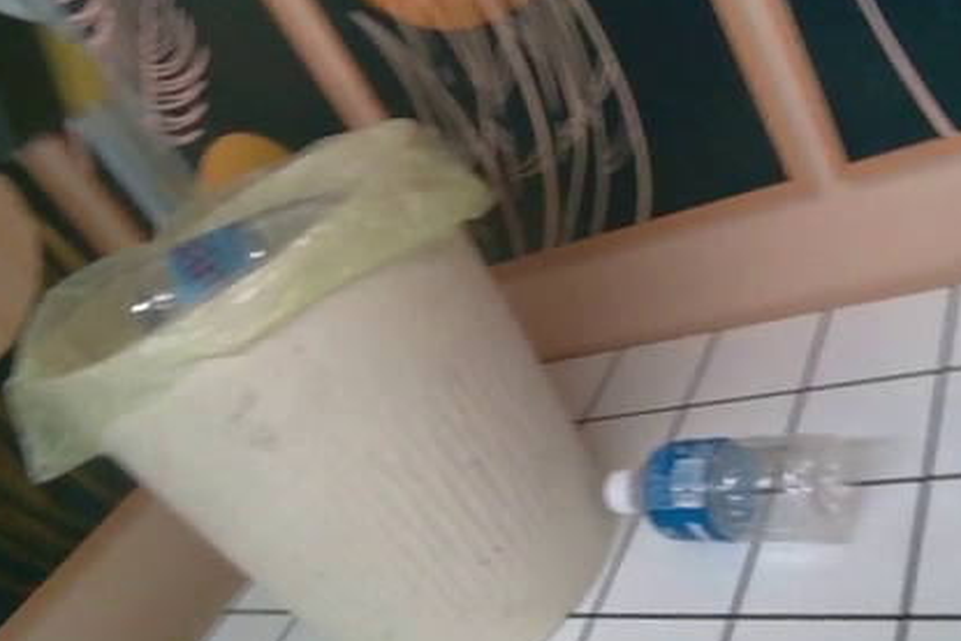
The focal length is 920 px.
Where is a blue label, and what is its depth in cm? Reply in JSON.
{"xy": [677, 475], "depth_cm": 55.5}
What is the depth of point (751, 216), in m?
0.714
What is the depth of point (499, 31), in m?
0.688
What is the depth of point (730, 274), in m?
0.754
